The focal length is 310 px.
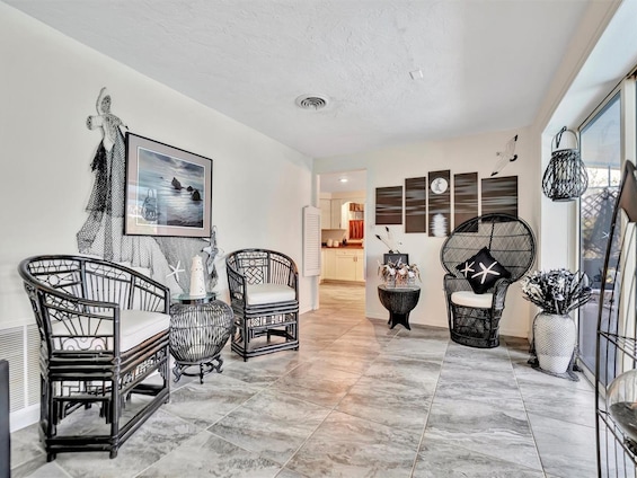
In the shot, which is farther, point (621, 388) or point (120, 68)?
point (120, 68)

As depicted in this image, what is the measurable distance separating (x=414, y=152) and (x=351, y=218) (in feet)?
14.6

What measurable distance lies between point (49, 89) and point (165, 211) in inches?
42.0

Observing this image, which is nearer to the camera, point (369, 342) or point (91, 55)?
point (91, 55)

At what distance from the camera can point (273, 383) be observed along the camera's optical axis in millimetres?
2333

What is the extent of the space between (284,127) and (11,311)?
2802 mm

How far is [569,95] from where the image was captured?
2204 millimetres

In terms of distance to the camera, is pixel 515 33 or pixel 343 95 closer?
pixel 515 33

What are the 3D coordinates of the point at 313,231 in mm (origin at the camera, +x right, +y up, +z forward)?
(-70, 111, 4710)

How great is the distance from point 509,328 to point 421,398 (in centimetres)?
210

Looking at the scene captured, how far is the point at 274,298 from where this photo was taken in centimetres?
297

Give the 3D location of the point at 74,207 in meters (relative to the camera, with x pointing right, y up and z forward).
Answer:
(-1.61, 0.21, 2.05)

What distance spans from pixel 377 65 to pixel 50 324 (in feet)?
8.36

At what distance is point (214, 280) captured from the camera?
3.14 metres

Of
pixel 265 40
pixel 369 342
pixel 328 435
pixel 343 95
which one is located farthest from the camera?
pixel 369 342

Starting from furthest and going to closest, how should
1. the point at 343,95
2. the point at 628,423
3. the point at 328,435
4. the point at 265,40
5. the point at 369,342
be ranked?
the point at 369,342, the point at 343,95, the point at 265,40, the point at 328,435, the point at 628,423

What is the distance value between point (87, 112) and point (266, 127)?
5.90 feet

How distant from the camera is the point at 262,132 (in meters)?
3.72

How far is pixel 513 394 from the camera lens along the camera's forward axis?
2185 millimetres

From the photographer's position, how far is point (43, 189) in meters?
1.90

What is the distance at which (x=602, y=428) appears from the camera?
180cm

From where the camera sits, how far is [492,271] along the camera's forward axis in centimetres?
330

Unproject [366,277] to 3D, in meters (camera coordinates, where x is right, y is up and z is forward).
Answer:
(0.70, -0.56, 4.55)
